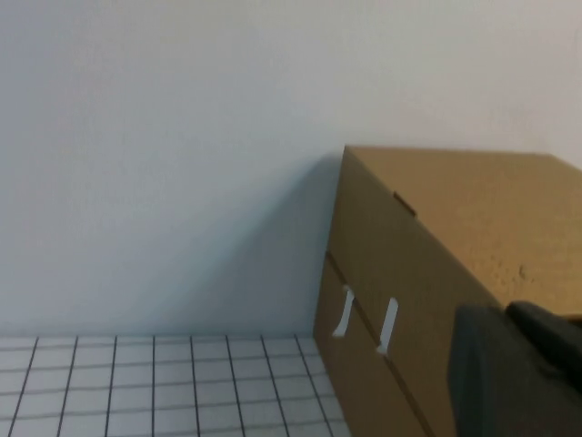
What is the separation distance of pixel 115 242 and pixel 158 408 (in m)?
0.205

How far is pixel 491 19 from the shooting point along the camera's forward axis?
2.087ft

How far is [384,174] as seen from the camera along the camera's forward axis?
592mm

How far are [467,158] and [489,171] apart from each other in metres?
0.046

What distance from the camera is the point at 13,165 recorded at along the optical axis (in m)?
0.627

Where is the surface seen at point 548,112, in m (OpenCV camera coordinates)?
(0.327, -0.139, 0.698)

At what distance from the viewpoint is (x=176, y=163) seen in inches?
25.67

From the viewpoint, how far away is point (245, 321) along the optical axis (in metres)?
0.760

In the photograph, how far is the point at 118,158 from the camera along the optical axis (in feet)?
2.100

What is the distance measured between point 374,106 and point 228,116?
0.173 meters

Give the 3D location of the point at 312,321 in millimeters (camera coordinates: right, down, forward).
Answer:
(36, 138, 778)

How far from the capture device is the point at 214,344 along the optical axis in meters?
0.754

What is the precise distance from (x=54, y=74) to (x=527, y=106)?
21.77 inches

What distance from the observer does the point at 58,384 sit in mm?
659

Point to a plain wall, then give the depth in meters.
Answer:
(183,137), 0.639 meters
